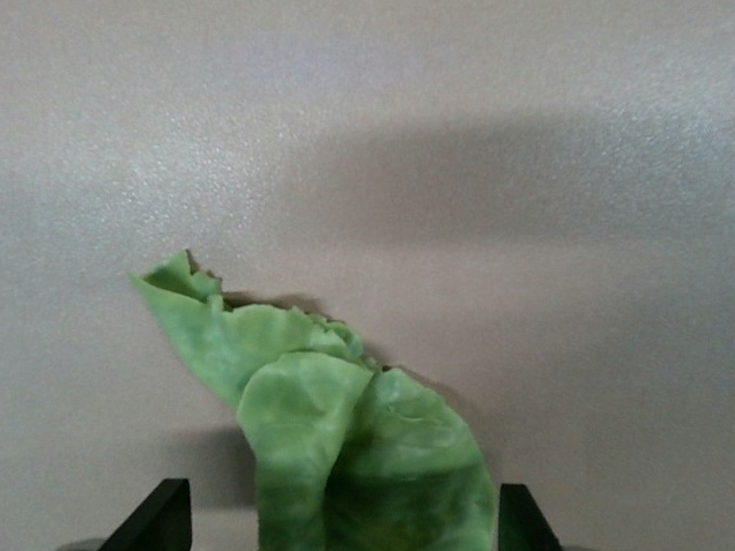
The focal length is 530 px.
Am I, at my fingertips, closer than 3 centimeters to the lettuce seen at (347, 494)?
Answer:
Yes
